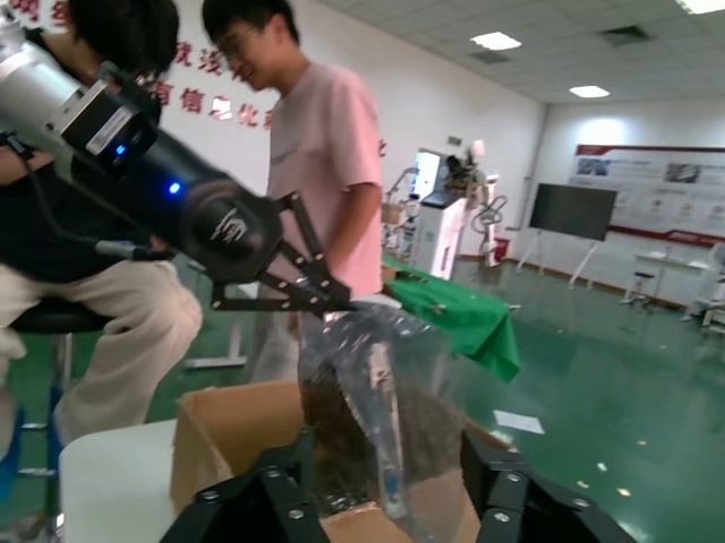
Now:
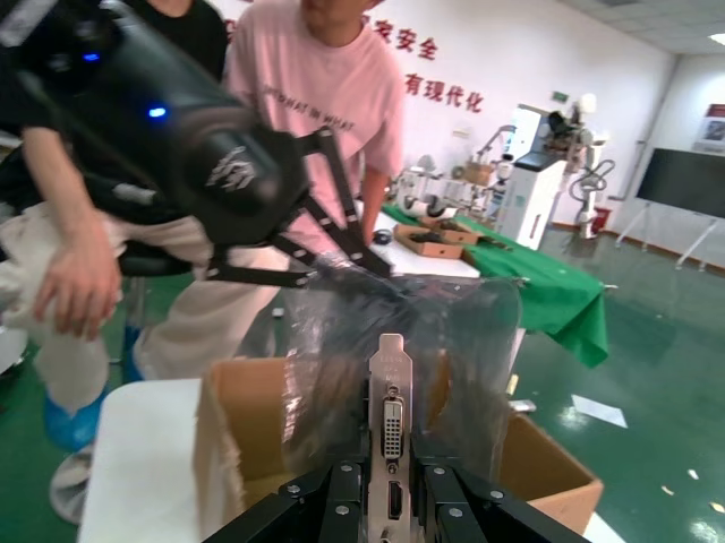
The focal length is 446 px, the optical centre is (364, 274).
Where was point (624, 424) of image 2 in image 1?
[542, 431]
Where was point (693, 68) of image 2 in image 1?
[560, 115]
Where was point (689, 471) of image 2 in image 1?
[598, 464]
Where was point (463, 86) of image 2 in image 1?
hidden
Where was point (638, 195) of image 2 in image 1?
[530, 224]
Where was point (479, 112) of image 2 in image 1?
[384, 156]
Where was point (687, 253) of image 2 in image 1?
[576, 274]
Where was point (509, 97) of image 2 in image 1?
[410, 142]
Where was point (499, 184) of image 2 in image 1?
[408, 222]
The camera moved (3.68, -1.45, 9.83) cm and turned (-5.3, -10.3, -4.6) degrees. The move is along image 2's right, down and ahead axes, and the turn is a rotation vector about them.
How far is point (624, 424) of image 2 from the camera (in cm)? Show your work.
Match in image 1: (542, 431)
Lens distortion: small
Without the rotation = (542, 431) rotated by (5.3, 10.3, 4.6) degrees = (623, 416)
Disparity in y = 416 - 424 = -8 px, too small to triangulate
Estimated depth ≈ 223.7 cm
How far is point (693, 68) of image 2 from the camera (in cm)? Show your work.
Match in image 1: (560, 115)
Lens distortion: small
Without the rotation = (560, 115) rotated by (5.3, 10.3, 4.6) degrees = (692, 68)
Disparity in x = 692 - 693 = -1 px, too small to triangulate
Estimated depth ≈ 640.8 cm
